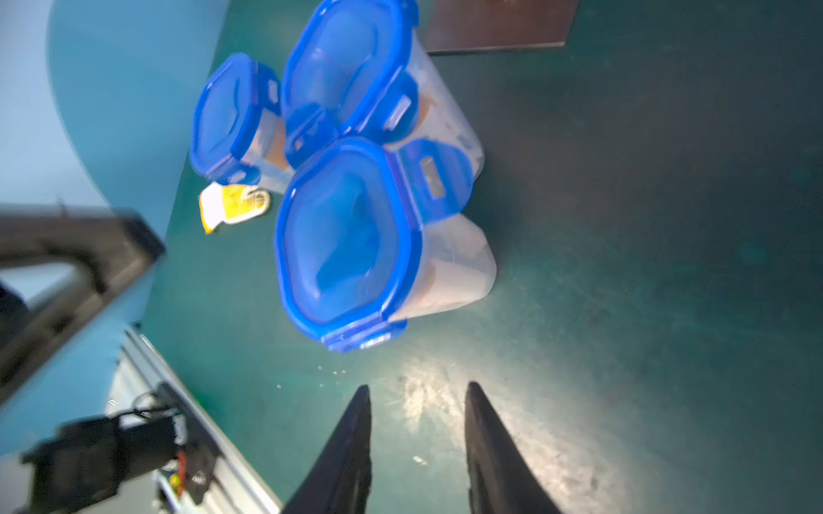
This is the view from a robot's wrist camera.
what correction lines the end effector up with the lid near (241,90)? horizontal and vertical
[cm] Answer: left by 12.1 cm, up by 8.6 cm
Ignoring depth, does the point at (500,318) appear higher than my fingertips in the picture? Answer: yes
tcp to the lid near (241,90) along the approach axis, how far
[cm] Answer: 16.0 cm
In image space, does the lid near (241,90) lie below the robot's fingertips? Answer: no
